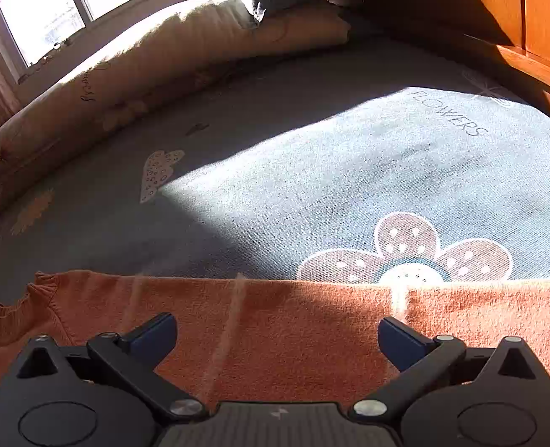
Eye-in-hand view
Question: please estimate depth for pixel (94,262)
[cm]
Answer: Depth: 32.5 cm.

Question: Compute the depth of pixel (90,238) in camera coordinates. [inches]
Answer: Close to 14.4 in.

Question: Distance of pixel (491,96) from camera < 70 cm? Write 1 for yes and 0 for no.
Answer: 1

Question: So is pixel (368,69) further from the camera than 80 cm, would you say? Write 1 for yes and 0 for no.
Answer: 0

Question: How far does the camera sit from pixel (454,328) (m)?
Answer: Approximately 0.162 m.

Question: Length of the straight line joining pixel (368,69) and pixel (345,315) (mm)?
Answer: Best guess: 454 mm.

